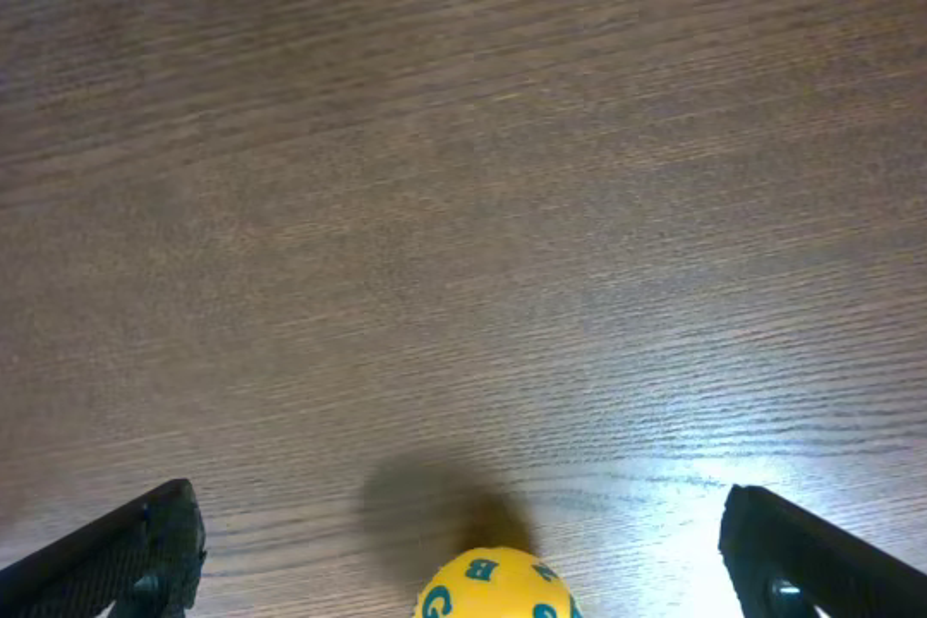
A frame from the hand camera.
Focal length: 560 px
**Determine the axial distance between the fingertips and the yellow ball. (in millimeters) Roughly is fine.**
64 mm

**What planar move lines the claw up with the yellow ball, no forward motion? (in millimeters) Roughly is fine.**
9 mm right / 97 mm down

